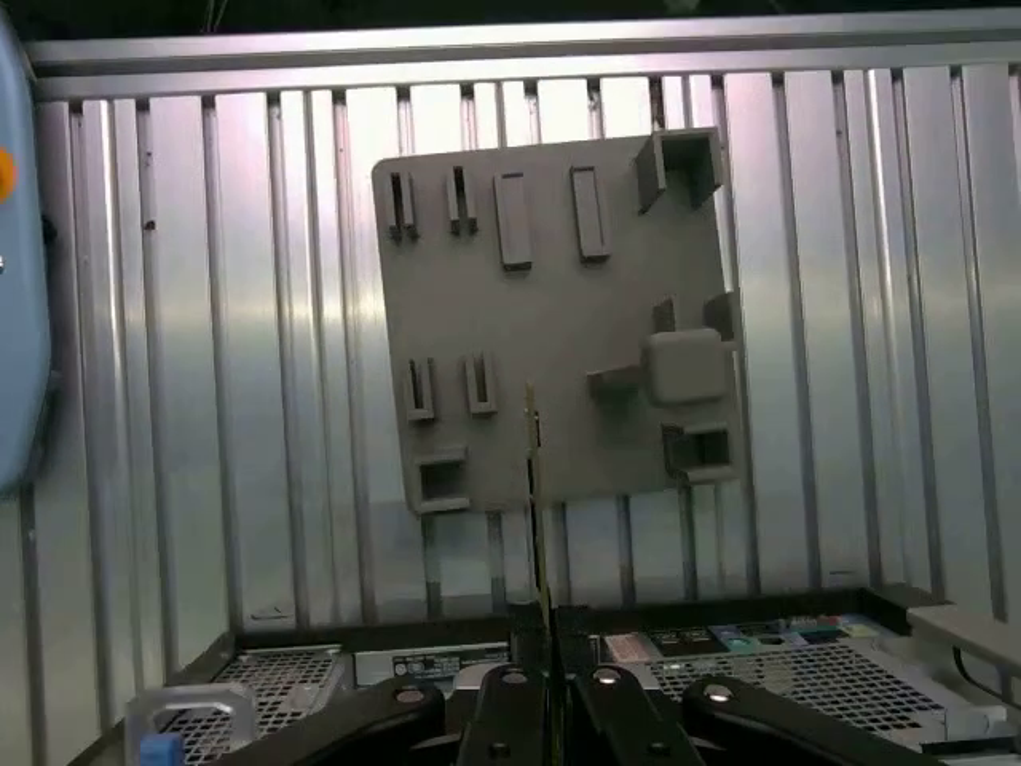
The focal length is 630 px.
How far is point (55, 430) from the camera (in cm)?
37.0
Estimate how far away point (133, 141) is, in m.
0.379
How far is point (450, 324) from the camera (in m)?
0.375
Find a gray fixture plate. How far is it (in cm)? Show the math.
Pixel: (568, 318)
Edges: (544, 145), (577, 497)
Size in the image = √((577 − 544)² + (497 − 145)²) = 354 px
True size ≈ 21.2 cm
Distance = focal length × true size ÷ size in the image = 630 × 21.2 ÷ 354 = 37.7 cm
